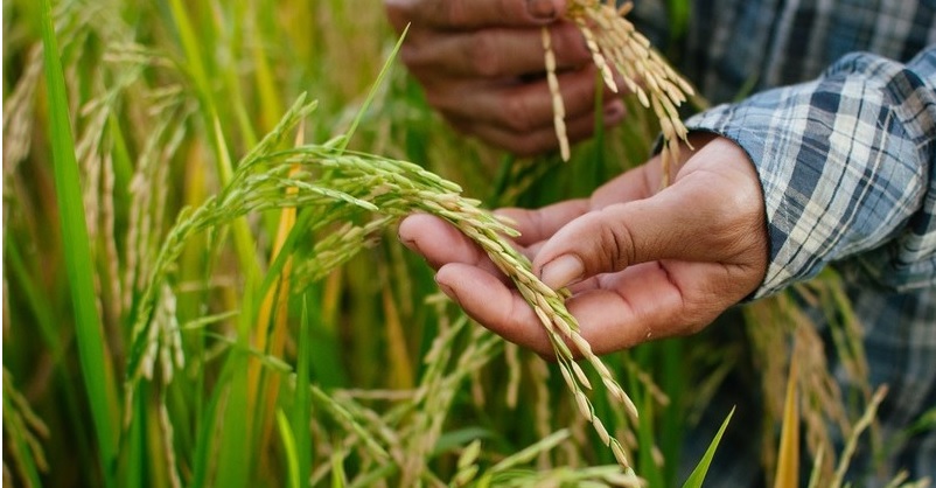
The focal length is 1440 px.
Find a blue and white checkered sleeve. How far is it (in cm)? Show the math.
Position in the image: (845, 169)
Endpoints: (824, 74), (880, 284)
Size in the image = sqrt((880 - 824)**2 + (284 - 74)**2) = 217 px
Physical size ~ 10.1 cm
Distance = focal length * physical size / size in the image = 1440 * 10.1 / 217 = 67.0 cm
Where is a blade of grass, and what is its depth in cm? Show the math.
Position in the image: (374, 89)
Endpoints: (341, 148), (409, 26)
Size in the image = sqrt((409 - 341)**2 + (148 - 26)**2) = 140 px
Physical size ~ 6.0 cm
Distance = focal length * physical size / size in the image = 1440 * 6.0 / 140 = 61.7 cm
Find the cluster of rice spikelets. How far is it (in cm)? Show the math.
Position in the image: (342, 208)
Endpoints: (184, 211), (633, 404)
Size in the image = sqrt((633 - 184)**2 + (404 - 211)**2) = 489 px
Physical size ~ 20.9 cm
Distance = focal length * physical size / size in the image = 1440 * 20.9 / 489 = 61.5 cm
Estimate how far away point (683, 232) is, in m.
0.621
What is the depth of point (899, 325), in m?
0.888
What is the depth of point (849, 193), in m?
0.660
